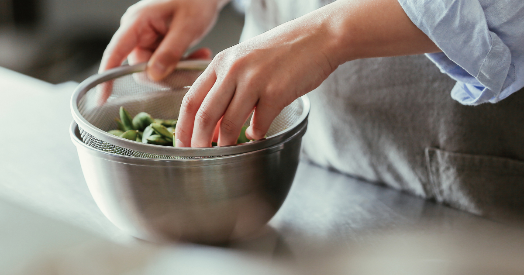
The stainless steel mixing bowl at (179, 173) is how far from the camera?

Approx. 43.2 centimeters.

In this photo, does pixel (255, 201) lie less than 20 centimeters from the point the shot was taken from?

No.

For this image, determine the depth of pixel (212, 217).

Approx. 45.7 centimeters.

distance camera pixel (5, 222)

Approx. 53.2 centimeters.

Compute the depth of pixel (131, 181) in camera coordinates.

Approx. 44.1 centimeters.

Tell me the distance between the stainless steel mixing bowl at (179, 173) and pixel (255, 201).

Approx. 7.3 centimeters.

